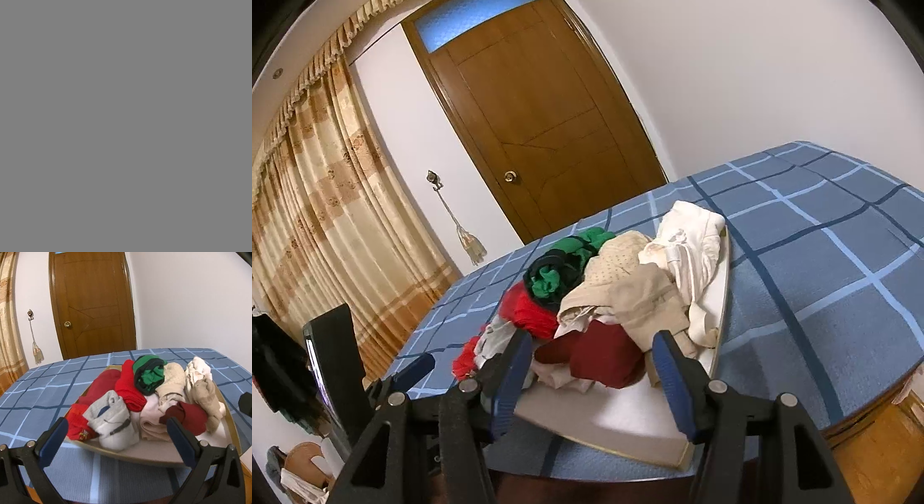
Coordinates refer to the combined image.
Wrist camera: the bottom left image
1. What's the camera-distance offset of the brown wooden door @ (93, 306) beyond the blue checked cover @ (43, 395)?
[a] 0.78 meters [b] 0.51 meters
a
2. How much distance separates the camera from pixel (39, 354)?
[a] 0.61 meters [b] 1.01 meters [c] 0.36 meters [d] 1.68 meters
b
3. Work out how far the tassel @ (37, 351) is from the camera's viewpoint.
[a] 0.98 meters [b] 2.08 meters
a
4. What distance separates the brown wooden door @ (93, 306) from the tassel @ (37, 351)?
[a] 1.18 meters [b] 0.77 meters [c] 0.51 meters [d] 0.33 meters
b
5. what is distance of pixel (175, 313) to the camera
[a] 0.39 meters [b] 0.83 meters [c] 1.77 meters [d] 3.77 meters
b
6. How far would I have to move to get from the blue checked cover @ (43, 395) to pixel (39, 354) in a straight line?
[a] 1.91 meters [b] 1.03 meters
b
